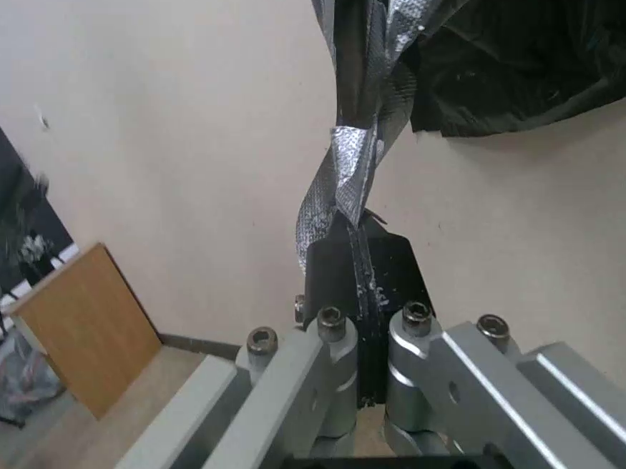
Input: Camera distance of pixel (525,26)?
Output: Close to 0.291 metres.
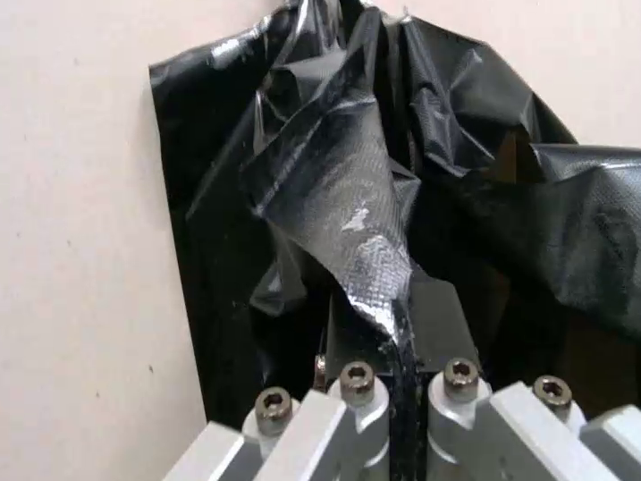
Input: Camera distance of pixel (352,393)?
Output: Close to 0.100 metres.
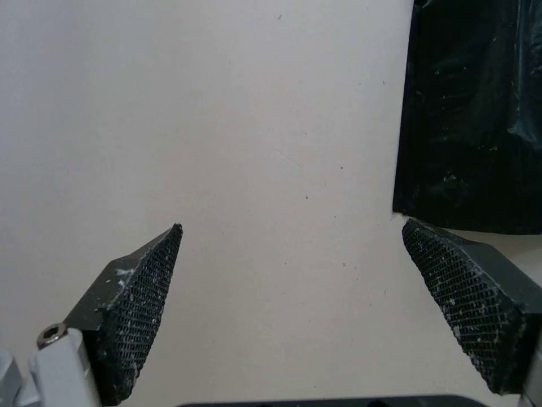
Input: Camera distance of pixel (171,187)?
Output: Close to 0.519 metres.
